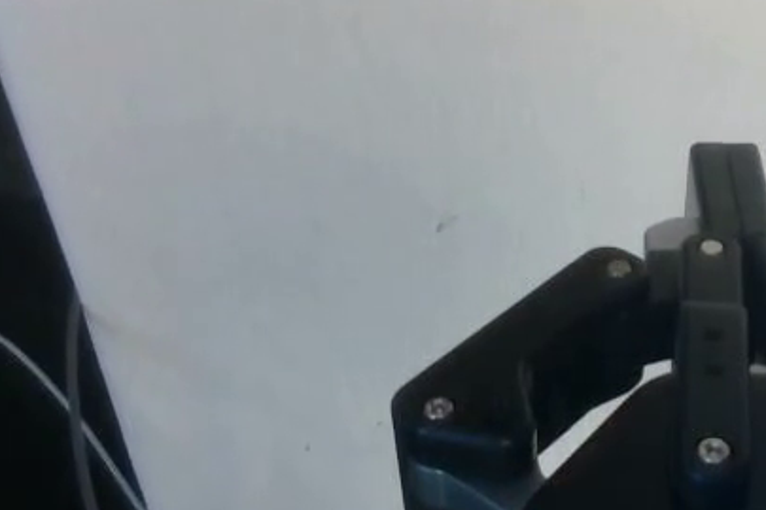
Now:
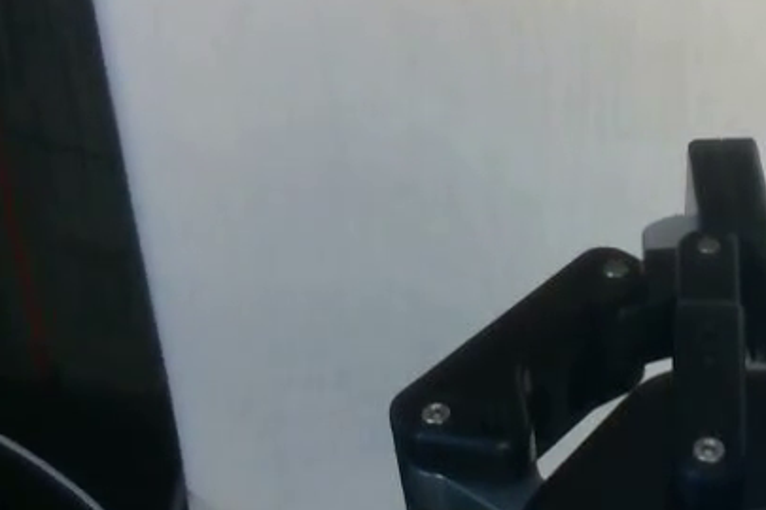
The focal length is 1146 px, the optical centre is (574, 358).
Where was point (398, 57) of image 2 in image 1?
out of view
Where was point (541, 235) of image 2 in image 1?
[411, 57]
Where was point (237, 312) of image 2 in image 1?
[110, 144]
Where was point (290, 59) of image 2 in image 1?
out of view
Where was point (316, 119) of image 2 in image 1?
out of view
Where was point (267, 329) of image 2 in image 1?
[144, 160]
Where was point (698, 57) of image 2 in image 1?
out of view
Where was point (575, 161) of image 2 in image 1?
out of view
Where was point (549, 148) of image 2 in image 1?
out of view
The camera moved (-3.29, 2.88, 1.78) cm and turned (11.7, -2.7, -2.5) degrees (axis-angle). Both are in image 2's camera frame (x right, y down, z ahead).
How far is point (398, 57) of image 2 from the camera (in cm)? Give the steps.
In image 1: out of view, so can't triangulate
Estimated depth ≈ 53.4 cm
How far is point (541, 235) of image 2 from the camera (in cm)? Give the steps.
In image 1: (411, 57)
Lens distortion: small
Corrected for the turn = (411, 57) rotated by (-11.7, 2.7, 2.5) degrees = (478, 293)
Parallax in x = 478 − 541 = -63 px
Pixels from centre = 478 − 574 = -96 px
Depth = (focal length × move right − pixels from centre × move ahead) / parallax = (1146 × (-3.29) − (-96) × 1.78) / (-63) = (-3770.34 − (-170.88)) / (-63) = -3599.46 / (-63) = 57.1 cm
